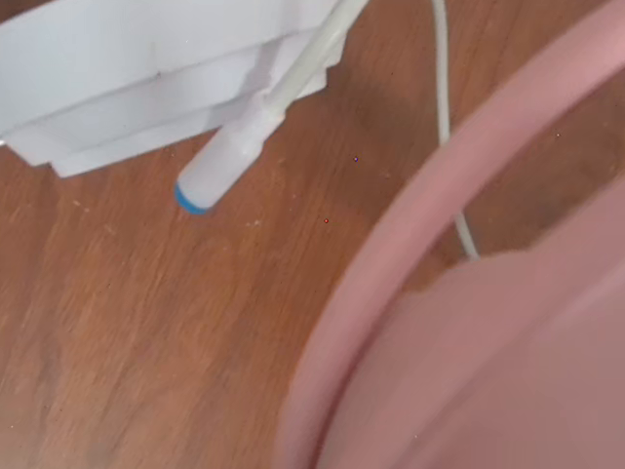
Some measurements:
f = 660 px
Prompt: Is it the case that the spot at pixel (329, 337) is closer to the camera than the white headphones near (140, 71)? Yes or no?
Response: yes

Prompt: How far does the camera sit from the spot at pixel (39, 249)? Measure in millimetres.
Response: 209mm

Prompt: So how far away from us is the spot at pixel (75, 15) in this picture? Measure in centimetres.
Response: 11.6cm

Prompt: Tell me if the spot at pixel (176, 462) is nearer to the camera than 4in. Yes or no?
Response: no

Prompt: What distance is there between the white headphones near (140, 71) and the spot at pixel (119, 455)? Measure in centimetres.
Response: 15.0cm

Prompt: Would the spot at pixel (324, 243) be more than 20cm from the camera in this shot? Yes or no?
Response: yes

